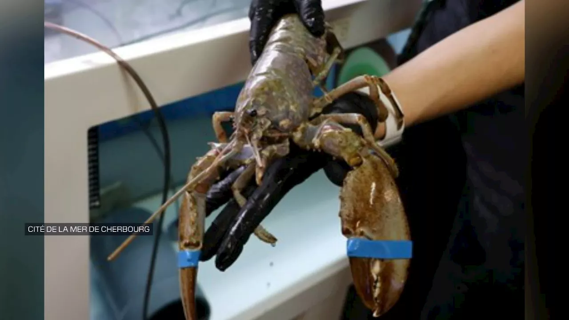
- distance from camera to the lobster antenna? (in cm)
- About 86.0 centimetres from the camera.
- The blue rubber band at (x=379, y=249), length end to end? (in cm)
- close to 6.0 centimetres
- Would the blue rubber band at (x=379, y=249) go between two walls 4 centimetres apart? Write 1 for yes and 0 for no.
- 1
- From this photo, how wide is the lobster shell segment at (x=375, y=224)? (in cm)
- It's about 6.0 centimetres across.
- distance camera the white wristband
(in cm)
- 106.4 centimetres or so.
- Hey, how wide's the white wristband? (in cm)
- Probably around 2.3 centimetres.
- Please, the length of the black rubber glove at (x=272, y=188)? (in cm)
- That's around 23.6 centimetres.
- Longest side of the lobster shell segment at (x=375, y=224) — how long? (in cm)
- Maybe 14.6 centimetres.
